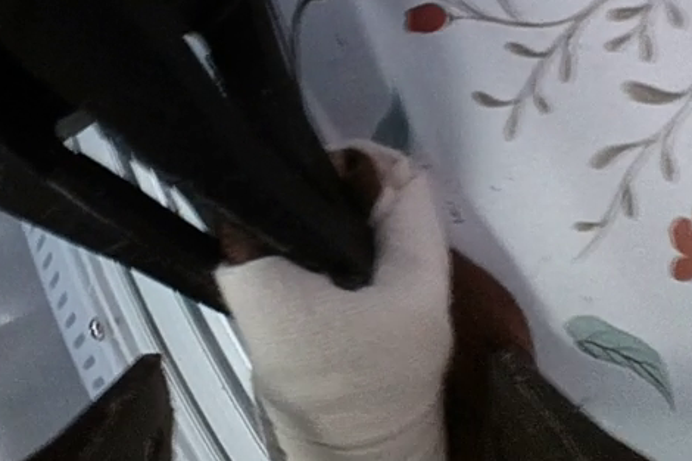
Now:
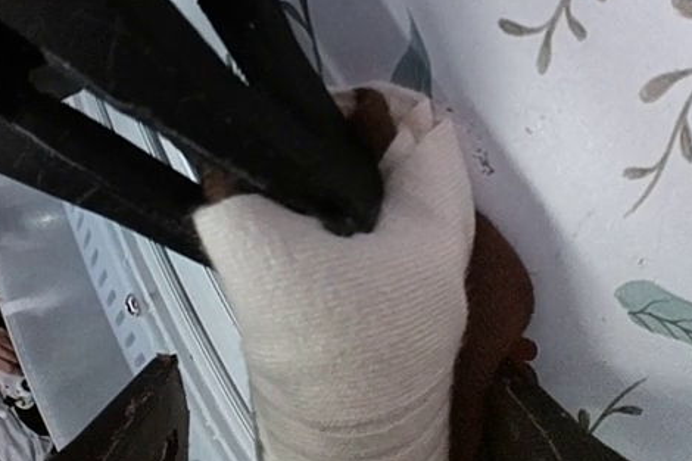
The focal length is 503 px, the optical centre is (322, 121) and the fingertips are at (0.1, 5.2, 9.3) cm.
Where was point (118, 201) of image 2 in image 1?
[144, 254]
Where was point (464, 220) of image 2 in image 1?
[442, 265]
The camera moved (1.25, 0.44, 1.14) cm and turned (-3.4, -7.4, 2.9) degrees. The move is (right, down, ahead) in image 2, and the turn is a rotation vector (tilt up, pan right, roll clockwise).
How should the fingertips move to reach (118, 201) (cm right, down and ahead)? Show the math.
Same point in image 1: (144, 254)
Lens distortion: noticeable, but triangulation still works here
Corrected for the turn = (144, 254) rotated by (3.4, 7.4, -2.9) degrees = (222, 225)
Disparity in x = 222 - 118 = 104 px
Pixels from centre = 222 - 322 = -100 px
Depth = (focal length · move right - pixels from centre · move ahead) / disparity = (503 · 1.25 - (-100) · 1.14) / 104 = (628.75 - (-114)) / 104 = 742.75 / 104 = 7.1 cm
Right of the camera ≈ -3.1 cm
Down from the camera ≈ 1.2 cm
Offset = (right, down, depth) - fingertips = (-3.1, 1.2, 7.1) - (0.1, 5.2, 9.3) = (-3.2, -4.0, -2.2) cm
Between the fingers? no
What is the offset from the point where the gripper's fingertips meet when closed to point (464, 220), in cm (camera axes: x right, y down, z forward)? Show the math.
Same point in image 1: (442, 265)
Lens distortion: small
Corrected for the turn = (442, 265) rotated by (3.4, 7.4, -2.9) degrees = (518, 230)
Disparity in x = 518 - 464 = 54 px
Pixels from centre = 518 - 322 = 196 px
Depth = (focal length · move right - pixels from centre · move ahead) / disparity = (503 · 1.25 - 196 · 1.14) / 54 = (628.75 - 223.44) / 54 = 405.31 / 54 = 7.5 cm
Right of the camera = (x - centre x) · depth / focal length = (464 - 322) · 7.5 / 503 = 2.1 cm
Down from the camera = (y - centre y) · depth / focal length = (220 - 121) · 7.5 / 503 = 1.5 cm
Offset = (right, down, depth) - fingertips = (2.1, 1.5, 7.5) - (0.1, 5.2, 9.3) = (2.0, -3.7, -1.8) cm
Between the fingers? no
